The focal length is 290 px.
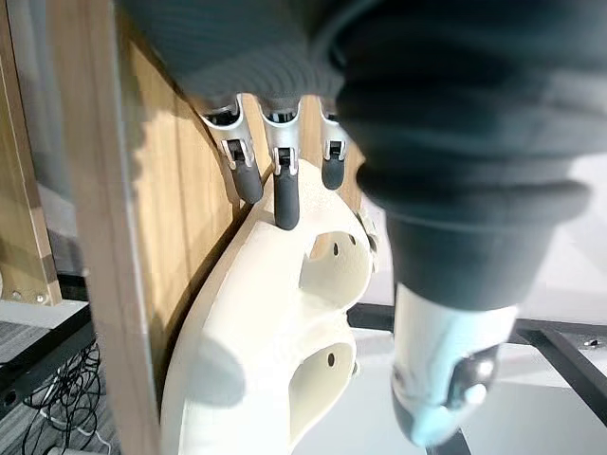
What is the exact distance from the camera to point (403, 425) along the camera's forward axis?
0.069 metres

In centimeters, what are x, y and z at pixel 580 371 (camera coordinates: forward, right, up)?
(43.9, 41.5, -21.1)

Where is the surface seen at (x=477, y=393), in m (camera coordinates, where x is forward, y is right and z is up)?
(0.060, 0.035, -0.033)

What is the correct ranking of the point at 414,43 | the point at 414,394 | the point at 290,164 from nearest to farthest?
the point at 414,43, the point at 414,394, the point at 290,164

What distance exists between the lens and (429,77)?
1.69 inches

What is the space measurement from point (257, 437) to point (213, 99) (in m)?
0.101

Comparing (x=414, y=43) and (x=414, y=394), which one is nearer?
(x=414, y=43)

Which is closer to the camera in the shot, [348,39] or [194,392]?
[348,39]

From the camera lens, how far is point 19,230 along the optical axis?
309 millimetres

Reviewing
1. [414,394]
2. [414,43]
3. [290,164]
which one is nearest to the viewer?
[414,43]

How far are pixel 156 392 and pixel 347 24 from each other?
9.0cm

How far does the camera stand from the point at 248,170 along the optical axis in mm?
117

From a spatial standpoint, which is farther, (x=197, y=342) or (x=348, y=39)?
(x=197, y=342)

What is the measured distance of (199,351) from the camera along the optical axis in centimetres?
7.4

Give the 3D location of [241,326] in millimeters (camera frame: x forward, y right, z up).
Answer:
(86, -21, -28)

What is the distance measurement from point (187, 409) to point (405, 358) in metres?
0.057

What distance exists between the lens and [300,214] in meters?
0.143

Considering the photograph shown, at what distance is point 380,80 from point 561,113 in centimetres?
2.7

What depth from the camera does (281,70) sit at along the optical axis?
0.209 ft

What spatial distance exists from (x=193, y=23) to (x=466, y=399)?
91 millimetres

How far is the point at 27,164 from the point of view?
11.54 inches

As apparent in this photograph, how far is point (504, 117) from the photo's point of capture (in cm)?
4.2
